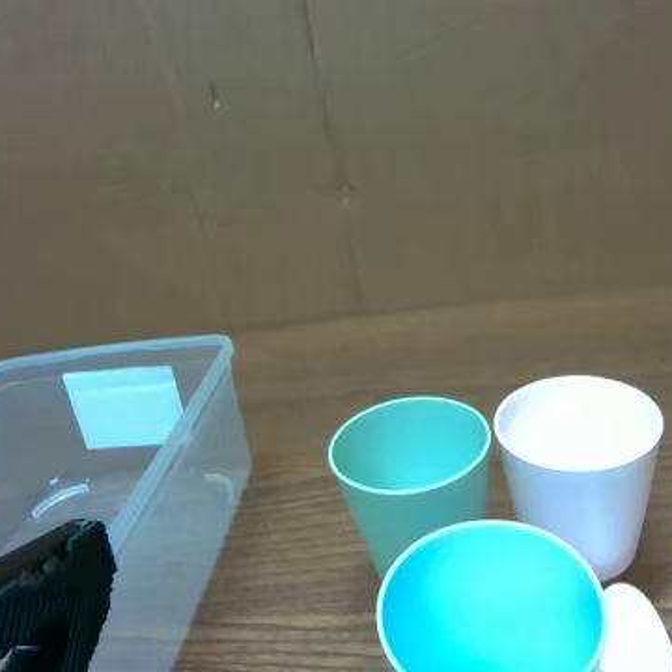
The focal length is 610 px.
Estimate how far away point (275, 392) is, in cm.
52.5
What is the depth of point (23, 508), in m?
0.42
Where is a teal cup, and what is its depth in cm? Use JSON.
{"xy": [409, 448], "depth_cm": 33.2}
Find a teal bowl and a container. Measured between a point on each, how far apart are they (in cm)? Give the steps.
Teal bowl: pixel (490, 607), depth ≈ 24.2 cm
Container: pixel (90, 432), depth ≈ 43.0 cm
Offset in the image plane ≈ 25.7 cm
Depth offset = 43.0 − 24.2 = 18.8 cm
Total distance = √(offset in the image plane² + depth offset²) = √(25.7² + 18.8²) = 31.8 cm
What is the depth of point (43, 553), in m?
0.08
